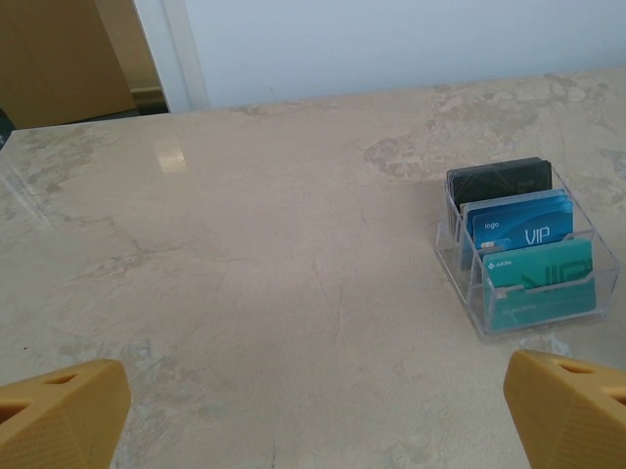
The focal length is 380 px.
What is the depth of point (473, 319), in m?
0.305
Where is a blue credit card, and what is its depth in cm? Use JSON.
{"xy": [505, 229], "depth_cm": 29.9}
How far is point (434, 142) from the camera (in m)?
0.463
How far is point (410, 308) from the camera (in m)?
0.315
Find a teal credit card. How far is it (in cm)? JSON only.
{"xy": [533, 268], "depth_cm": 28.7}
